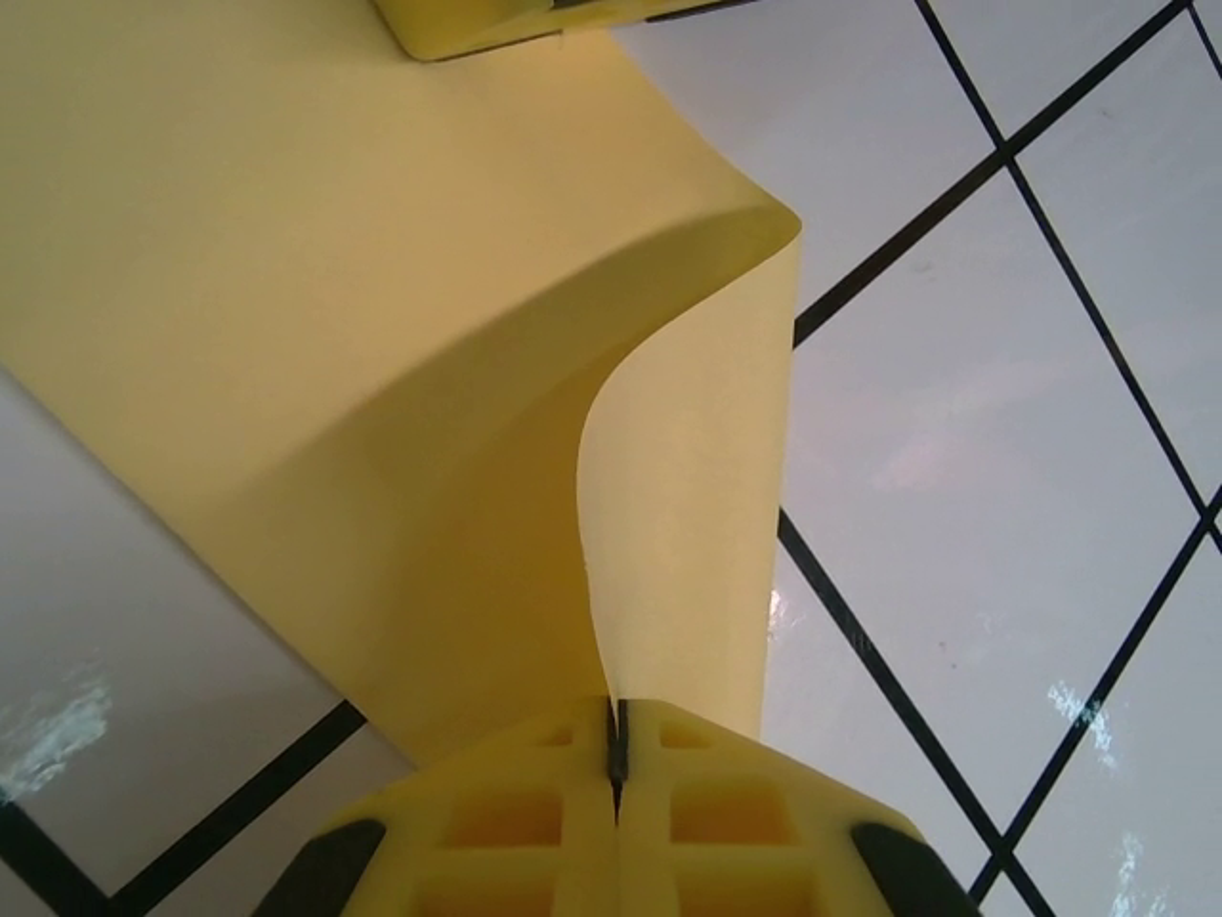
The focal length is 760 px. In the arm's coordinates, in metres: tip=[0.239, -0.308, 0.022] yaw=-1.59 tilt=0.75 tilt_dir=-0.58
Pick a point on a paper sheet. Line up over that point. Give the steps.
Paper sheet: at (333, 285)
Where the gripper would land: (573, 720)
Gap right in the picture ≈ -0.035 m
Gap up in the picture ≈ 0.057 m
Picture right, in the arm's axes = (cos(yaw), sin(yaw)) = (cos(-1.59), sin(-1.59)) = (-0.019, -1.000)
Picture up, in the arm's axes = (-sin(yaw), cos(yaw)) = (1.000, -0.019)
Move = gap right · picture right + gap up · picture up = -0.035 · (-0.019, -1.000) + 0.057 · (1.000, -0.019) = (0.058, 0.034) m
Target = tip + move = (0.239, -0.308) + (0.058, 0.034) = (0.297, -0.274) m
Length of the move = √(0.058² + 0.034²) = 0.067 m
Lined up before moving (within 0.02 m)? 0.067 ≥ 0.02, so no
